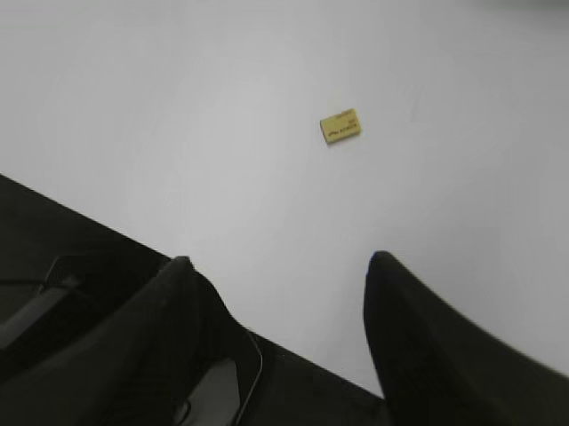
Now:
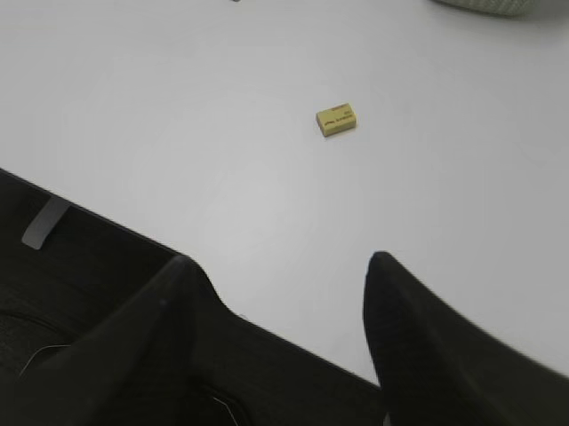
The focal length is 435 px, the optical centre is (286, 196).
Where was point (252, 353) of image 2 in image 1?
hidden
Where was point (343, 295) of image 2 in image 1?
[339, 307]
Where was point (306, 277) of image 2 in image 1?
[307, 290]
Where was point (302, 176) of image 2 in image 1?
[305, 188]
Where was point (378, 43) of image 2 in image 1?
[390, 23]
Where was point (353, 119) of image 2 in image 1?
[357, 128]
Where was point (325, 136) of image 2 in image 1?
[328, 143]
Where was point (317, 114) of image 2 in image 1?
[321, 122]
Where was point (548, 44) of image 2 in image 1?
out of view
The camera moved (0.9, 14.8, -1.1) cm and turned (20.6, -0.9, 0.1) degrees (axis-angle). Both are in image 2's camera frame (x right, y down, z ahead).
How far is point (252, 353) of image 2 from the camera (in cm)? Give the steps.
Same point in image 1: hidden, so can't triangulate
Depth ≈ 93.4 cm
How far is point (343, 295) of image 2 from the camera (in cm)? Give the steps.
Same point in image 1: (339, 307)
Lens distortion: small
With the camera's turn undone = (339, 307) rotated by (-20.6, 0.9, -0.1) degrees = (357, 500)
Shift in y = 500 - 295 = 205 px
Pixels from centre = 500 - 196 = 304 px
Depth = (focal length × move down - pixels from centre × move ahead) / shift = (435 × 14.8 - 304 × (-1.1)) / 205 = (6438 - (-334.4)) / 205 = 6772.4 / 205 = 33.0 cm
